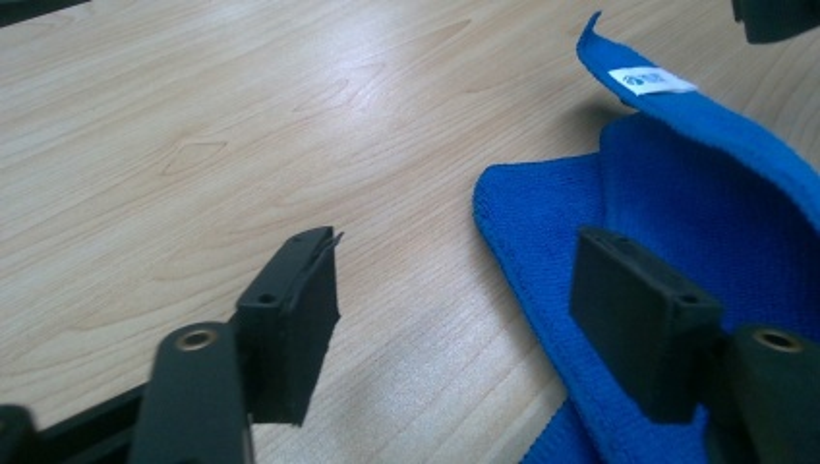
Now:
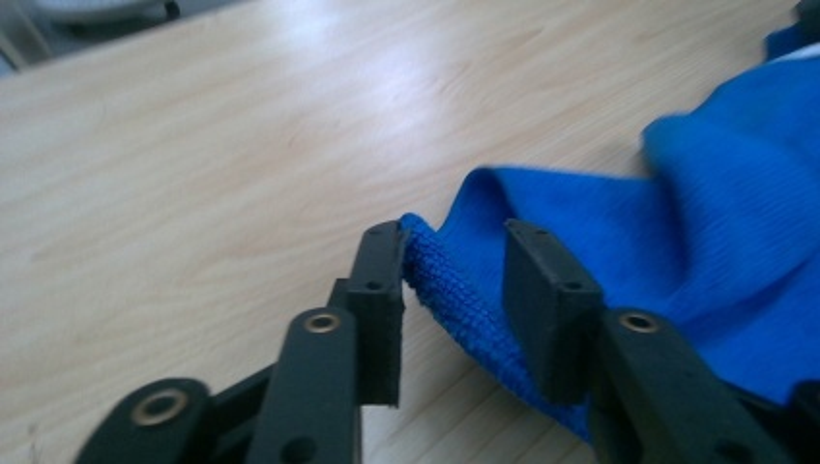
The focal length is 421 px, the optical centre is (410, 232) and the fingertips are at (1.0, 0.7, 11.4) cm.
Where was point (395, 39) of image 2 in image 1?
[307, 35]
